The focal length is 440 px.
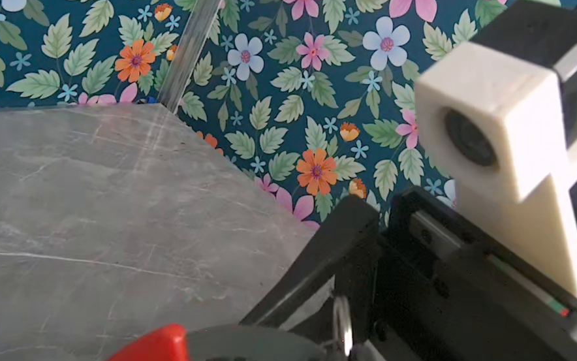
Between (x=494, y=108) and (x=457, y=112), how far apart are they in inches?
0.47

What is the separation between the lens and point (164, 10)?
2.834ft

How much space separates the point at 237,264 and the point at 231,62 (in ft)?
1.443

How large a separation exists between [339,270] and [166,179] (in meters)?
0.617

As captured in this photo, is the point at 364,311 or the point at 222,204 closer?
the point at 364,311

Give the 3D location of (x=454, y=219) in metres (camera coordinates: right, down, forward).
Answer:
(0.064, 0.014, 0.163)

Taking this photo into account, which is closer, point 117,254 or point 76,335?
point 76,335

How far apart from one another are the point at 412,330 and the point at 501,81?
112 millimetres

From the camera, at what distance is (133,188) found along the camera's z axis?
69.1cm

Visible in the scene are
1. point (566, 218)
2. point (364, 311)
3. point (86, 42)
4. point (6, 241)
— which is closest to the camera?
point (566, 218)

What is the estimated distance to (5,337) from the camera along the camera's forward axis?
0.448 m

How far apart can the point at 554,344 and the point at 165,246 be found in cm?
55.3

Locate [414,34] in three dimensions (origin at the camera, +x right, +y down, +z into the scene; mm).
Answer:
(221, -240, 723)

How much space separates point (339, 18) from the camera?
2.591ft

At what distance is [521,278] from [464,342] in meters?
0.030

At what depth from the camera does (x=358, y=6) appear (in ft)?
2.515

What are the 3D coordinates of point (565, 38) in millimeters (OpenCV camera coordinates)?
(68, -32, 96)

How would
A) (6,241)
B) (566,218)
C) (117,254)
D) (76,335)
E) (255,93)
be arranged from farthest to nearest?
(255,93)
(117,254)
(6,241)
(76,335)
(566,218)

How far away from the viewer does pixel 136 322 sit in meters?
0.516

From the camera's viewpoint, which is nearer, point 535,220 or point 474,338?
point 535,220

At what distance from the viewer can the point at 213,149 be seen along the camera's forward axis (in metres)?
0.899

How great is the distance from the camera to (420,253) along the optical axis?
171mm

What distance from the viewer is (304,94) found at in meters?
0.855
